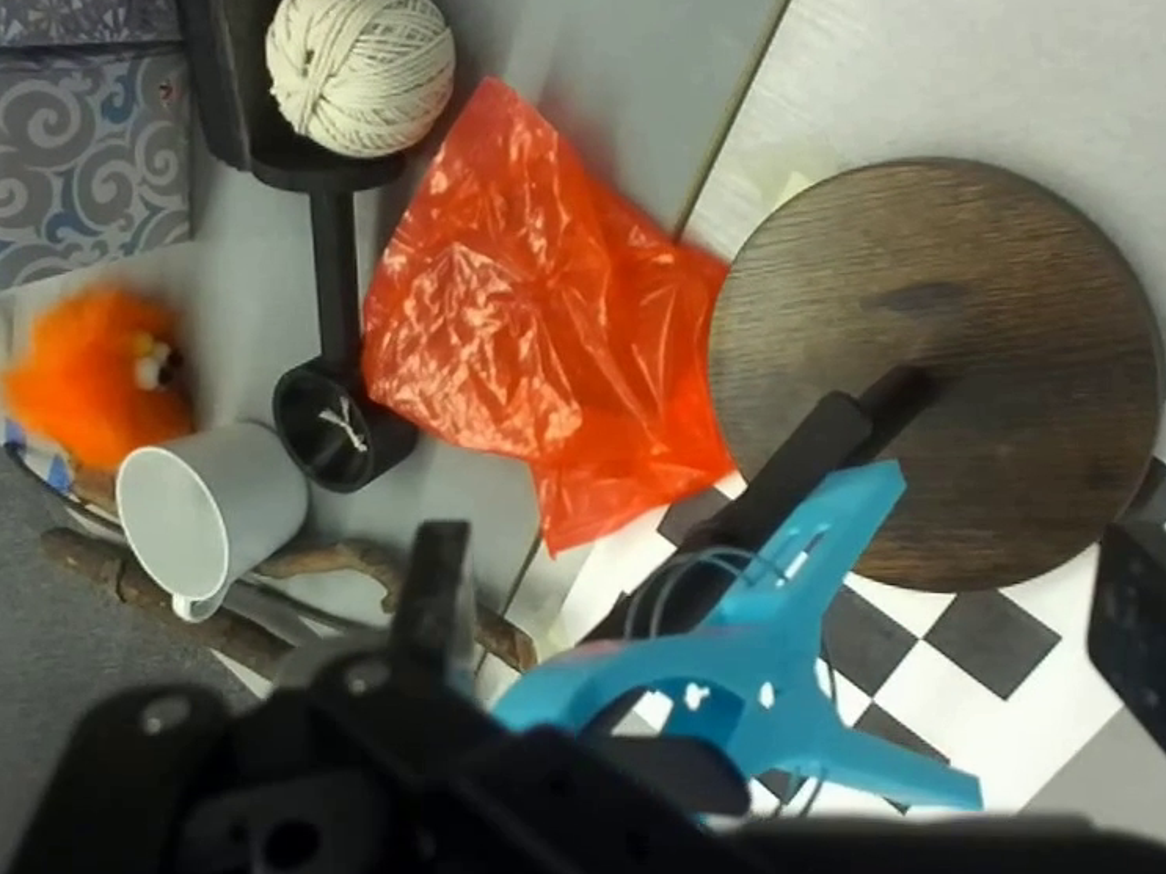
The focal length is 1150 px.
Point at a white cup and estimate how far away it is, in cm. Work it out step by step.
Location: (212, 512)
Edges: (170, 445), (256, 565)
Apparent size = √((256 − 170)² + (565 − 445)²) = 148 px
Actual size ≈ 8.2 cm
Depth = focal length × actual size ÷ apparent size = 1150 × 8.2 ÷ 148 = 63.7 cm
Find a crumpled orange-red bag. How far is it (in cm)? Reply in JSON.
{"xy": [550, 317], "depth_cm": 51.5}
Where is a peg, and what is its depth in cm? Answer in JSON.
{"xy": [793, 669], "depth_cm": 23.5}
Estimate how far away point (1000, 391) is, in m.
0.426
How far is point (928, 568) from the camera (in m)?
0.462
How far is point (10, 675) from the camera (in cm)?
272.1
